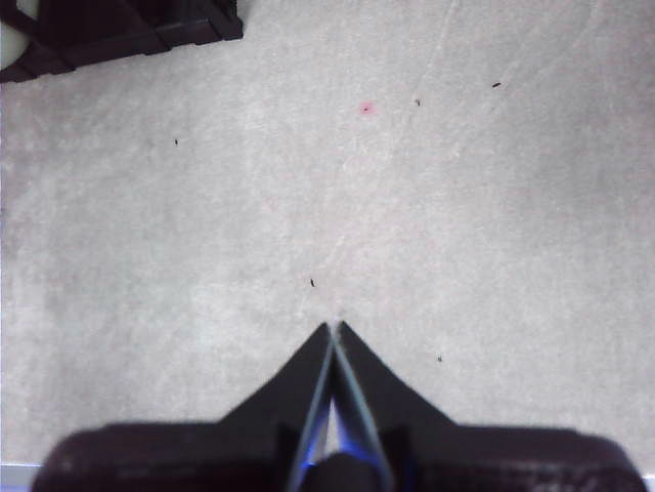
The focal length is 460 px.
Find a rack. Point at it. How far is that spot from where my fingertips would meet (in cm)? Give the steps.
Where the fingertips would meet: at (335, 333), depth ~ 13.4 cm
Rack: at (124, 25), depth ~ 38.5 cm
Forward = object depth - fingertip depth = 38.5 - 13.4 = 25.1 cm
Right of the fingertips ~ -17.5 cm
Down from the fingertips ~ -20.8 cm
Distance = sqrt(forward**2 + right**2 + down**2) = sqrt(25.1**2 + (-17.5)**2 + (-20.8)**2) = 37.0 cm
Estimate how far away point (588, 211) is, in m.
0.29
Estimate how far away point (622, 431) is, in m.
0.27
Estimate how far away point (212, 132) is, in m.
0.37
